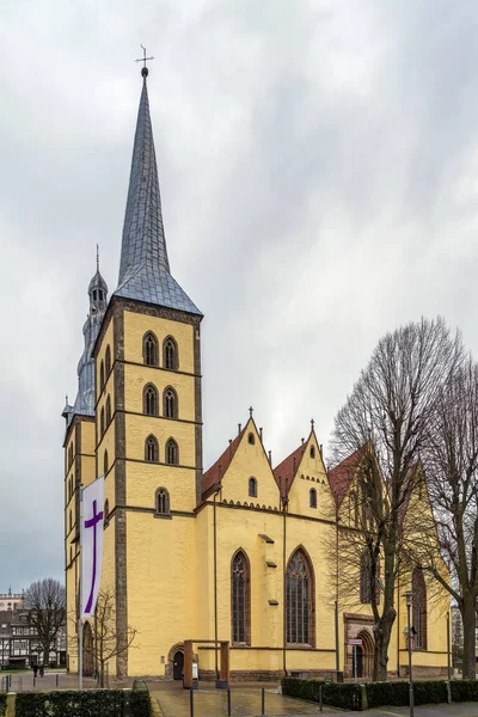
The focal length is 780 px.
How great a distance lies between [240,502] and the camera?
4450 centimetres

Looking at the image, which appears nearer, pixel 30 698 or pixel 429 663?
pixel 30 698

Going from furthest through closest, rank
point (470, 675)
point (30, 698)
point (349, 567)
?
point (349, 567) → point (470, 675) → point (30, 698)

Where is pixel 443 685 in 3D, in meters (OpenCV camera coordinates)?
(7.85, 12.51, 29.70)

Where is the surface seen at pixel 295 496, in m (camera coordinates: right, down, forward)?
(3.45, 8.38, 47.12)

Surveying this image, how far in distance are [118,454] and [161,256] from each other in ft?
50.2

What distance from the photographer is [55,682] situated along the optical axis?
142ft

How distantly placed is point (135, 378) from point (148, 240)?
38.0 feet

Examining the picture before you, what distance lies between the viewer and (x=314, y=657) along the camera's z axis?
44812 millimetres

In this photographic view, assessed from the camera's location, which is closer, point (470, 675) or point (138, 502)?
point (470, 675)

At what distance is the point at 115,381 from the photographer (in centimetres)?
4475

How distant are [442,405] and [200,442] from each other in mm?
17459

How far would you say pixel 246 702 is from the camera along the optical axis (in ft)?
96.9

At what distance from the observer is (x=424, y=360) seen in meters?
33.2

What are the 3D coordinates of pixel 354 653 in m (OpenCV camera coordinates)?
(7.01, 17.92, 47.19)

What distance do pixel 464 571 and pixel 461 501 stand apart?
2.91 metres

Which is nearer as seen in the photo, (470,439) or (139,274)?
(470,439)

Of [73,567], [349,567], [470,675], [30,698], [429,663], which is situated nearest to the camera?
[30,698]

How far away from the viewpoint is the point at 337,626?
46.3 meters

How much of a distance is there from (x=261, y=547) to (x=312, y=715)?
1885 centimetres

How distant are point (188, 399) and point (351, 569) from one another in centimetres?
1371

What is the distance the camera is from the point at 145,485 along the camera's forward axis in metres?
43.4

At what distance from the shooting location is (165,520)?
143 feet
